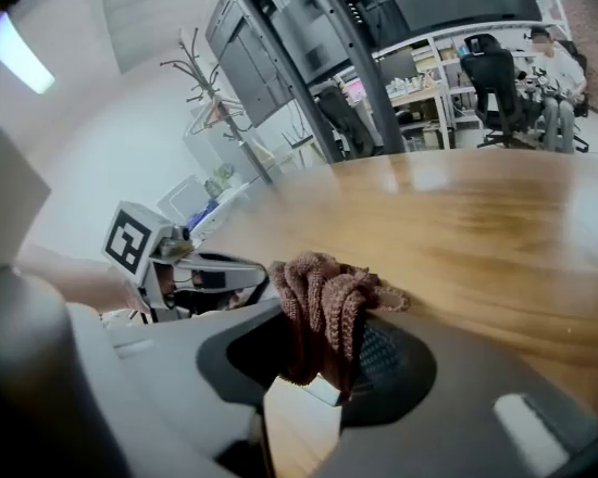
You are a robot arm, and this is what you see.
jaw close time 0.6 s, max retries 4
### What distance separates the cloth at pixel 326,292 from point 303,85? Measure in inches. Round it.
20

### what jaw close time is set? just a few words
0.6 s

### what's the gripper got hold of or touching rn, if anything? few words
a bunched-up brown cloth

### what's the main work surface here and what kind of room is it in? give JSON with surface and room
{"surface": "shiny wood-look tabletop", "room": "office or lab type room"}

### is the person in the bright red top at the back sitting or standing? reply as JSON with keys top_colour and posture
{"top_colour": "white, not bright red", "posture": "sitting"}

